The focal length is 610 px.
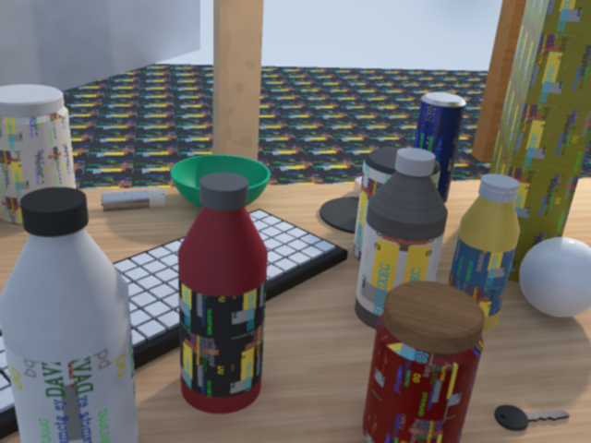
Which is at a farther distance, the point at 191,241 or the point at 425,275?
the point at 425,275

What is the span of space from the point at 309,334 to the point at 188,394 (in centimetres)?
12.4

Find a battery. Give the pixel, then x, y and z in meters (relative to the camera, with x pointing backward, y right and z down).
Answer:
(133, 199), at (-0.690, -0.184, -0.025)

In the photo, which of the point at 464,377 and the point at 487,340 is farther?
the point at 487,340

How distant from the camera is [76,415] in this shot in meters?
0.313

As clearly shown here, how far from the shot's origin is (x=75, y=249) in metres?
0.294

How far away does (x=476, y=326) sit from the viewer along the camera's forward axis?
1.144ft

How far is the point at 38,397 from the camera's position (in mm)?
306

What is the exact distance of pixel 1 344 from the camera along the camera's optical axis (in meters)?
0.445

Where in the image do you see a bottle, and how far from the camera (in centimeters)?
(67, 329), 29.0 centimeters

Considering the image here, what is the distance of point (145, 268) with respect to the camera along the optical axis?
21.84 inches

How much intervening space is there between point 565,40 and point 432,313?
0.965ft

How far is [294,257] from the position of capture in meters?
0.591

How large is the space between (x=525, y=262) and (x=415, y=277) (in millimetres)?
124

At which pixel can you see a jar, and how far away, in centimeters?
(423, 365), 34.6 centimeters

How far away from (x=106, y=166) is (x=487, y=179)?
2569 millimetres

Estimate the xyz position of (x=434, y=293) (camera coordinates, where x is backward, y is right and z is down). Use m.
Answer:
(-0.378, 0.086, 0.045)

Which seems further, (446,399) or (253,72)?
(253,72)

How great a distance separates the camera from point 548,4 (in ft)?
1.642

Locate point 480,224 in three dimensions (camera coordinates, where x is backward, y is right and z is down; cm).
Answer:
(-49.3, 15.0, 0.3)
